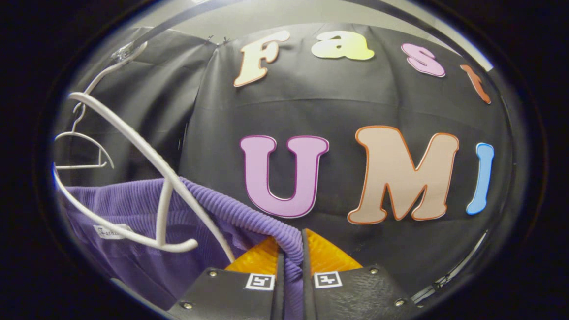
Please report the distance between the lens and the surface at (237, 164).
50.7 centimetres.
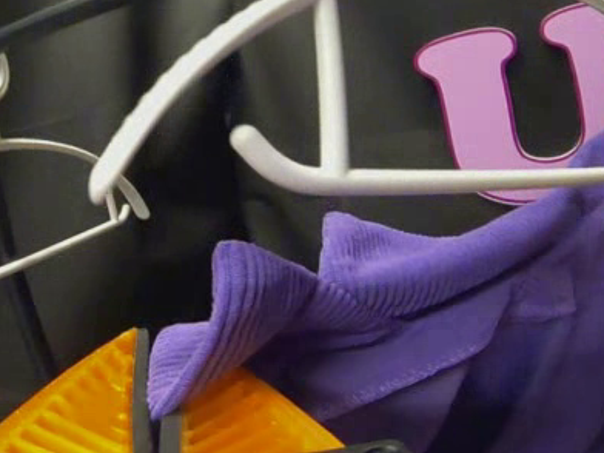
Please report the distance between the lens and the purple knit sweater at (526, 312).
17.8 centimetres.
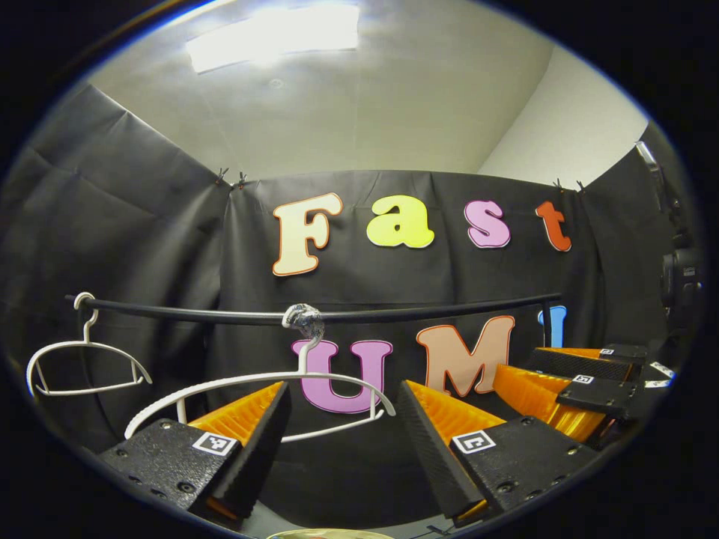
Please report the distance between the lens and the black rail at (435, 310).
29.4 centimetres.
